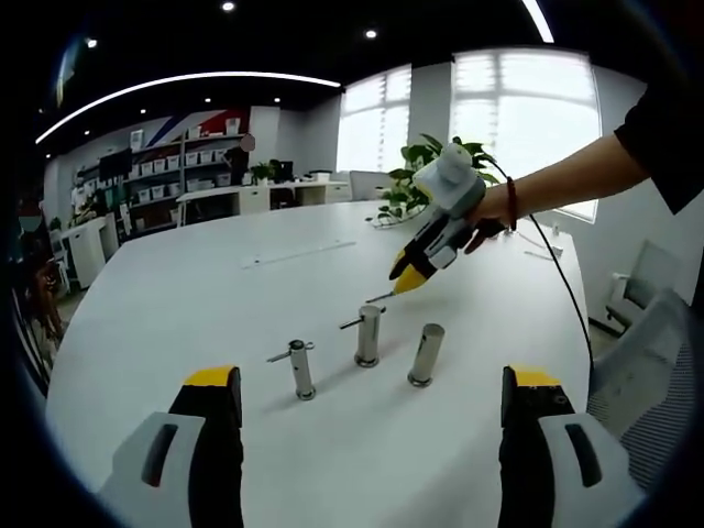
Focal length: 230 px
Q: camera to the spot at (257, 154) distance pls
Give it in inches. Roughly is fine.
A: 178 inches
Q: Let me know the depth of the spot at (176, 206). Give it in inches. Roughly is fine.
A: 136 inches
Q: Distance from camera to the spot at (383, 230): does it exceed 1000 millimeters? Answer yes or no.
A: no
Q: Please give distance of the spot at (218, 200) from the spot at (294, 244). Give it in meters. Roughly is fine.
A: 3.85 meters
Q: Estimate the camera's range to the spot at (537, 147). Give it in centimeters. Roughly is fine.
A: 166 centimeters
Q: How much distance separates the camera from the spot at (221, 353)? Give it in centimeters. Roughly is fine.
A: 21 centimeters
